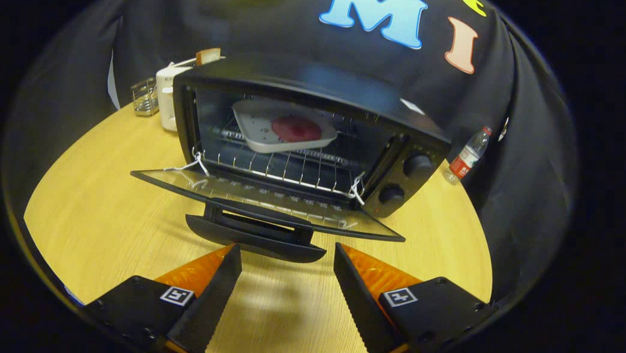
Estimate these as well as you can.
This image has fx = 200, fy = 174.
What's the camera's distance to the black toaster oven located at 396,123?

7.2 in

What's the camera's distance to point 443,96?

24.3 in

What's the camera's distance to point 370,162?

10.3 in

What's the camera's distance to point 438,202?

15.9 in

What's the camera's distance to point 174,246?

7.4 in

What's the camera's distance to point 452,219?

14.5 in

